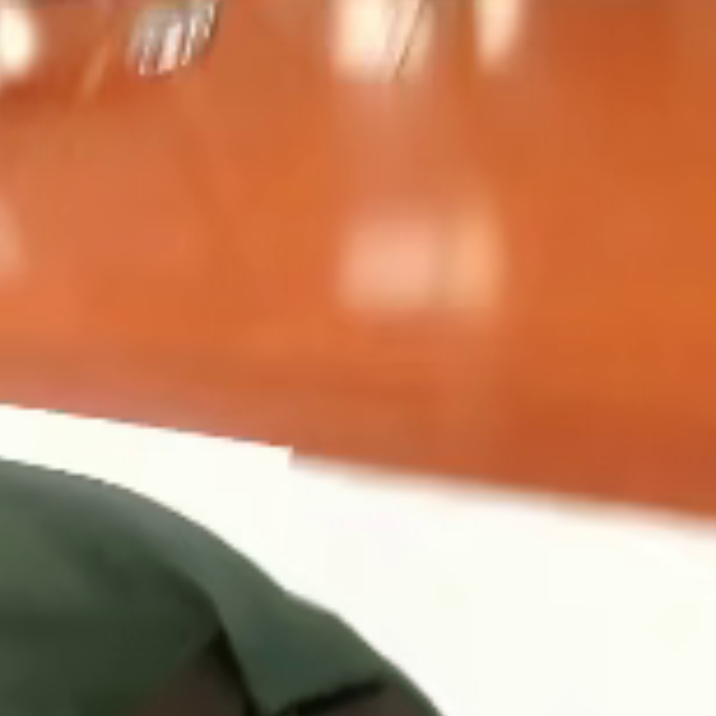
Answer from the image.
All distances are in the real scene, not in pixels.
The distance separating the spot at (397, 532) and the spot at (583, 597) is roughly 13.9 centimeters.
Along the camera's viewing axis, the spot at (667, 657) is 68.8 centimeters out.
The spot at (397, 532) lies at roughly 77.9 centimeters from the camera.
